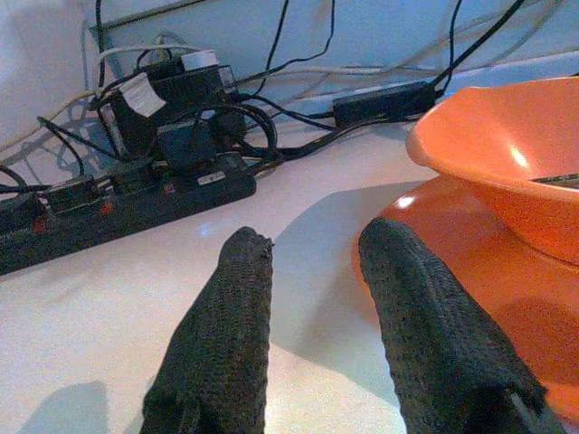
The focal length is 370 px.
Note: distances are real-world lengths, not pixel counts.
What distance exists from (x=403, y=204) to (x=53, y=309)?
242 millimetres

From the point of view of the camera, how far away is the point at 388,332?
8.0 cm

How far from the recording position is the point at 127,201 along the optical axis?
0.324 meters

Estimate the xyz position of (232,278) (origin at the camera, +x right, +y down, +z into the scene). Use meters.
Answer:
(-0.013, 0.013, 0.076)

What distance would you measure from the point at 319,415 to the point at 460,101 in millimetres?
210

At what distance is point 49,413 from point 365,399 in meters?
0.138

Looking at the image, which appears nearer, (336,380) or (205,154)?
(336,380)

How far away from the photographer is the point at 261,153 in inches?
16.55

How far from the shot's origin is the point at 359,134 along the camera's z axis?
0.452 metres

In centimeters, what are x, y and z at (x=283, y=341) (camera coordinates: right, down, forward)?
(-0.4, 5.7, 16.9)

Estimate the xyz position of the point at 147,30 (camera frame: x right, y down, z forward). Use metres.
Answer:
(-0.228, -0.295, 0.568)

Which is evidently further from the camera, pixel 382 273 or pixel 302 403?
pixel 302 403

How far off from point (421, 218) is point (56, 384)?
0.219 metres

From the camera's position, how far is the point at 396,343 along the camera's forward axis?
0.075 meters

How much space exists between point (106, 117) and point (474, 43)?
0.496 meters

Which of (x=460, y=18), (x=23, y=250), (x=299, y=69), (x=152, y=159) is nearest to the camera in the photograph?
(x=23, y=250)

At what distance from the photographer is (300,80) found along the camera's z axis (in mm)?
539

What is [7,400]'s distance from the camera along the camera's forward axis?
17.4 cm

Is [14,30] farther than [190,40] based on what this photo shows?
No

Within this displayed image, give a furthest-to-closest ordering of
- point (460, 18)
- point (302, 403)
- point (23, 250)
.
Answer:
point (460, 18) → point (23, 250) → point (302, 403)

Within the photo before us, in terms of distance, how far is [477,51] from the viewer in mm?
478

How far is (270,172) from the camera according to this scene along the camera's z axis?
1.281 feet

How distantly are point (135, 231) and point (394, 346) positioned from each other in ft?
0.966
